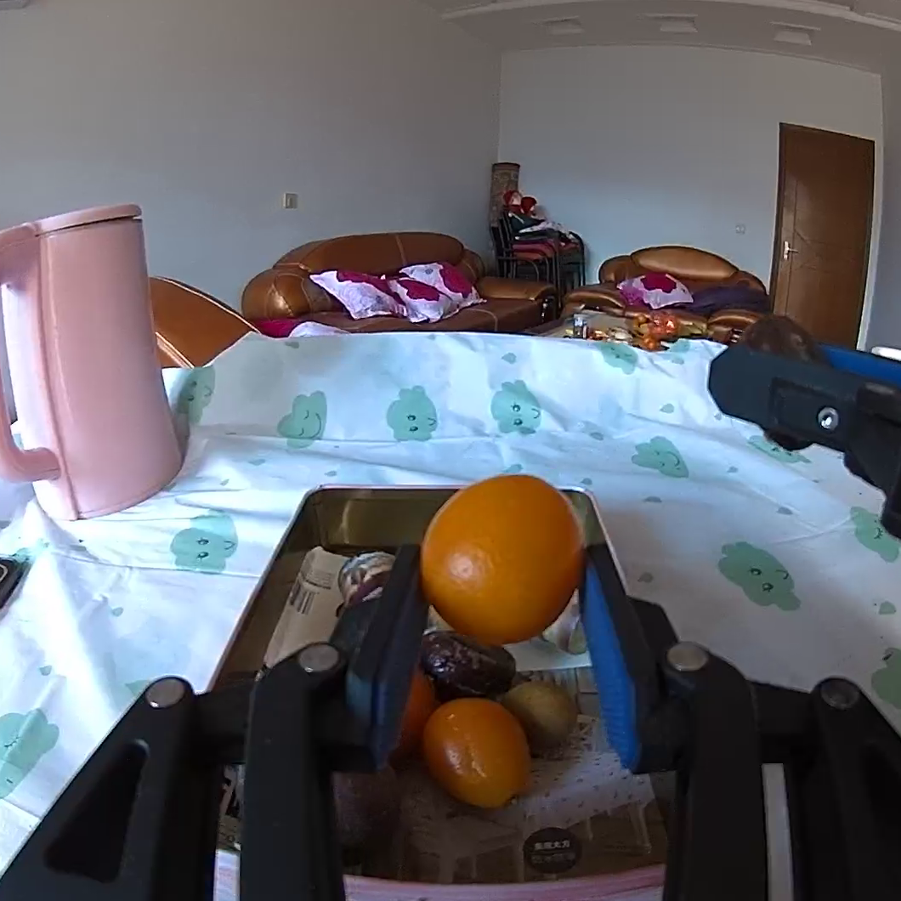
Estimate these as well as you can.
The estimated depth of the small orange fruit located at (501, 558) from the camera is 4.0 inches.
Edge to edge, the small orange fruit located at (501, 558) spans 1.5 inches.
